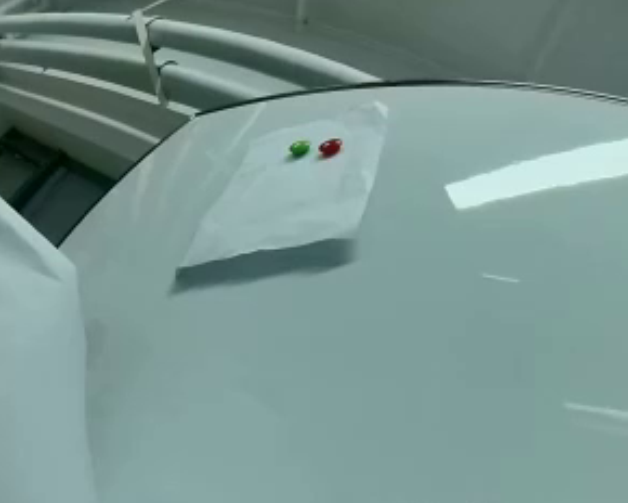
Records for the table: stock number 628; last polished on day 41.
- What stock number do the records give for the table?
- 628
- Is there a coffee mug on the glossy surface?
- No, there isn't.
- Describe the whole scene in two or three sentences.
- A sheet of white paper lies on a smooth, glossy pale surface with a curved edge, and two small shiny oval objects, one green and one red, sit near its far end. Bright reflections show on the surface to the right, and pale curved rails or tubes can be seen beyond the edge at the upper left.
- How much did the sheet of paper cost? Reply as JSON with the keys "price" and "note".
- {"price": null, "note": "The photo can't show what the paper cost."}
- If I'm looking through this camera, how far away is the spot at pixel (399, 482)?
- 13.2 centimetres.
